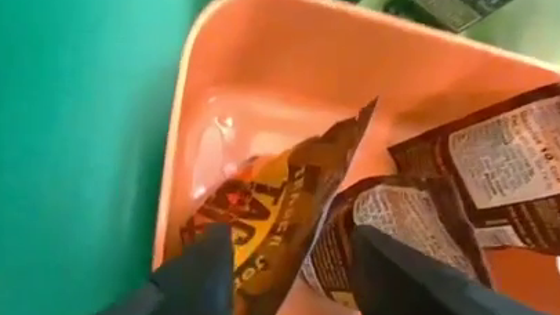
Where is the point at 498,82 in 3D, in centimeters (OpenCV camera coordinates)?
(10.9, -3.8, 23.0)

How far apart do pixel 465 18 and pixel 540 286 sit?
0.15 metres

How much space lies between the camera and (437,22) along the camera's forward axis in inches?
10.31

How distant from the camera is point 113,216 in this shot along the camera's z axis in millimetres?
210

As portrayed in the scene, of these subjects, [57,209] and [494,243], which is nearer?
[57,209]

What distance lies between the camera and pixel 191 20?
24.6cm

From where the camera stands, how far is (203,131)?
0.743 ft

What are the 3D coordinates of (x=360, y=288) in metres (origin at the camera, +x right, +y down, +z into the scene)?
(0.017, 0.028, 0.097)

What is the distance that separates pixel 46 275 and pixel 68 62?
10.3 cm

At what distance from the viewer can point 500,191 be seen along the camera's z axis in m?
0.21

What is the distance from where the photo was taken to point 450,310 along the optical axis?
0.06 m

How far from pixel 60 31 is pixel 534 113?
22.1 cm

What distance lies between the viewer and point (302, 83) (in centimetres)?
23.7

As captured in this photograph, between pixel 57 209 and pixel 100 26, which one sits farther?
pixel 100 26

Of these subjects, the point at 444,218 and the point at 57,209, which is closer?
the point at 444,218

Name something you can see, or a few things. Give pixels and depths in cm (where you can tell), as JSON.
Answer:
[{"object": "brown-orange pouches", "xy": [414, 231]}, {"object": "orange bin", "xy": [222, 94], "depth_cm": 23.1}]

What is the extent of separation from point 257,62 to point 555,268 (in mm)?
183

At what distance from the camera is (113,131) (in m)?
0.22
